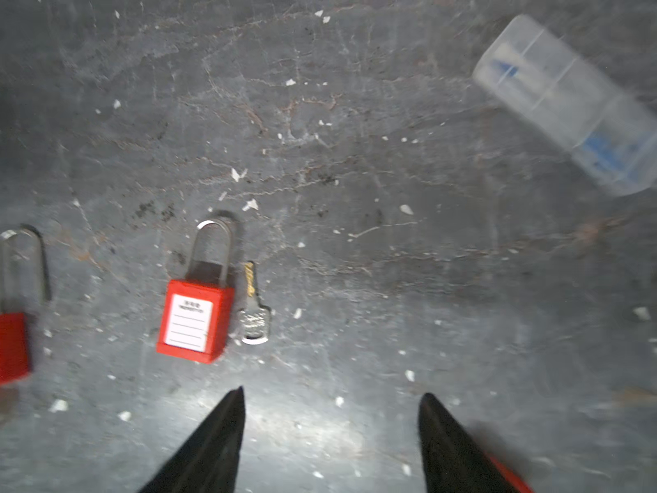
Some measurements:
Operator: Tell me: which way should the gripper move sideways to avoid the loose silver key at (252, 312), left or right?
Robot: Right
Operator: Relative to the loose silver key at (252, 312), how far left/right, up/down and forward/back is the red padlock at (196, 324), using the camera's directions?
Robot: Left by 3.2 centimetres, down by 0.3 centimetres and back by 1.6 centimetres
